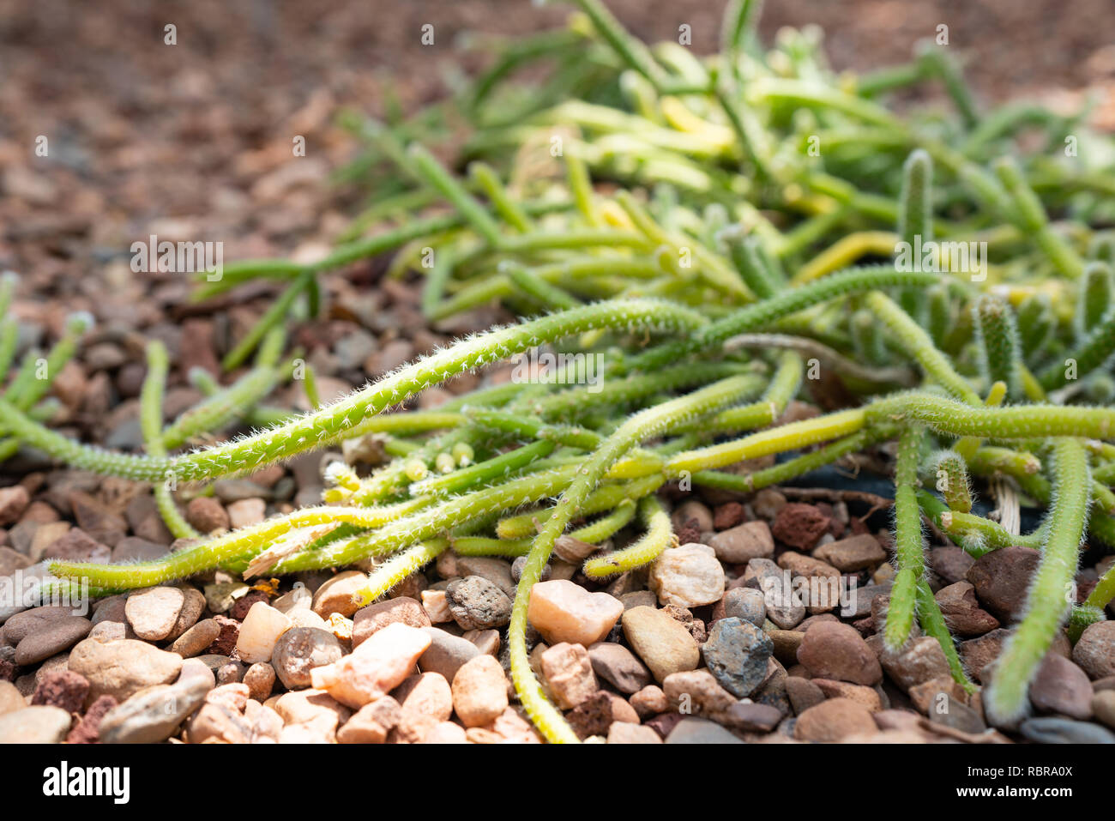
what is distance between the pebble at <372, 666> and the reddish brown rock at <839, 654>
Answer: 104 millimetres
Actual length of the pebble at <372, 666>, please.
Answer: 27 millimetres
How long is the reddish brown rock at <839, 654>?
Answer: 20 millimetres
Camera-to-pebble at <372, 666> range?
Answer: 250 millimetres
